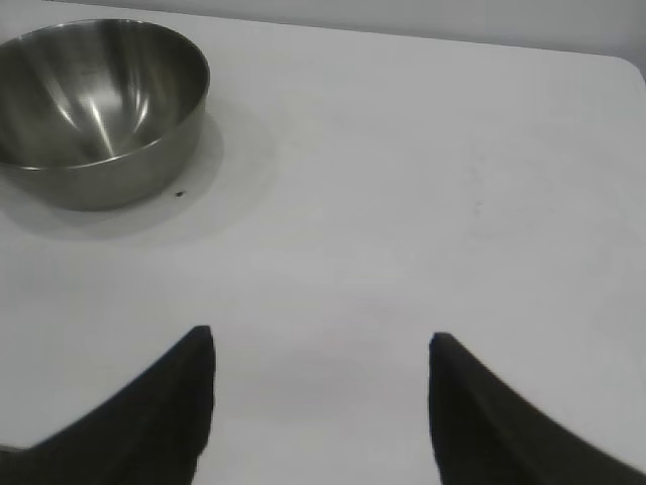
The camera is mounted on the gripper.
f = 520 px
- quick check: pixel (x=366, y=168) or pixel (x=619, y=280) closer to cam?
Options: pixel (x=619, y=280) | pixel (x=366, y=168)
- pixel (x=619, y=280)
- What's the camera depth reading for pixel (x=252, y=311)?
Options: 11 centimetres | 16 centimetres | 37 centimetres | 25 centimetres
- 37 centimetres
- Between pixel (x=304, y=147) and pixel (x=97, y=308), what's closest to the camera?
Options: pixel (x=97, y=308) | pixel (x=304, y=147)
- pixel (x=97, y=308)
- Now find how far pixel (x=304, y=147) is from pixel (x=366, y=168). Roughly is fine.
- 6 centimetres
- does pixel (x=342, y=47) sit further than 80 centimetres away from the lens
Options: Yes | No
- No
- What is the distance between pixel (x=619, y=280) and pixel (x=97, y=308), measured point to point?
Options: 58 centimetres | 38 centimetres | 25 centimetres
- 38 centimetres
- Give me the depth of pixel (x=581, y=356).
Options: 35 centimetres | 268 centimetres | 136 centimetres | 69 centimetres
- 35 centimetres
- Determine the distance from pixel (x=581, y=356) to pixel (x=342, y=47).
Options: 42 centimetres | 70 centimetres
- 42 centimetres
